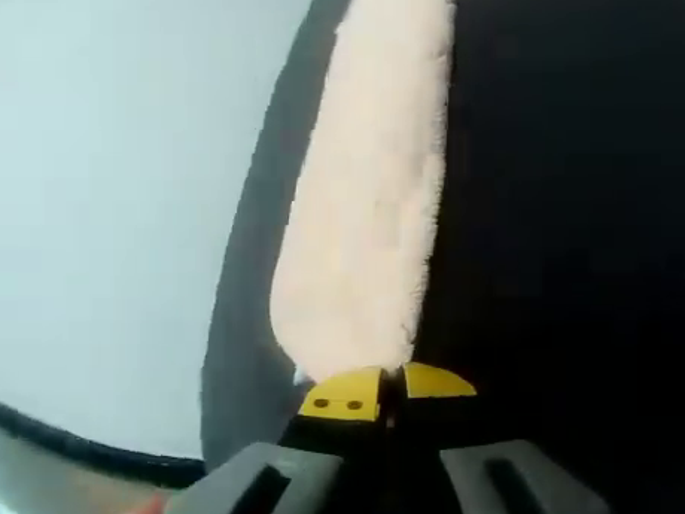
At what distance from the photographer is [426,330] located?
128 millimetres

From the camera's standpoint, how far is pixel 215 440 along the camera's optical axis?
1.424 ft

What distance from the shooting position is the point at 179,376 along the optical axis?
54.4cm

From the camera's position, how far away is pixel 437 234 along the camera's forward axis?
0.426ft

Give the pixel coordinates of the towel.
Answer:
(371, 166)

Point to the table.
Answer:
[93, 166]

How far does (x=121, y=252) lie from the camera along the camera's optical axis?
48.0 centimetres

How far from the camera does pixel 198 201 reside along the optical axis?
0.558 meters

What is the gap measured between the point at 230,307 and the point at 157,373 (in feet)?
0.880

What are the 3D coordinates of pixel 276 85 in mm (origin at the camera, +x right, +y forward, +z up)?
(-153, 598, 361)

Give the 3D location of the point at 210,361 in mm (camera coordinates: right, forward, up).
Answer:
(-242, 518, -191)

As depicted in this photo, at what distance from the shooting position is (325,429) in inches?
3.06

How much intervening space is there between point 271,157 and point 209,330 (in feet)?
1.184

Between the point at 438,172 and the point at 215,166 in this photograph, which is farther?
the point at 215,166

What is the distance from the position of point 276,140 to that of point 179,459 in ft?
2.198

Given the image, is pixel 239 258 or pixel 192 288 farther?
pixel 192 288

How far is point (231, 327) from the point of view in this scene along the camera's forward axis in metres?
0.418

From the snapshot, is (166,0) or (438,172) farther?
(166,0)

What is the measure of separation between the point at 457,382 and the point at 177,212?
577 mm
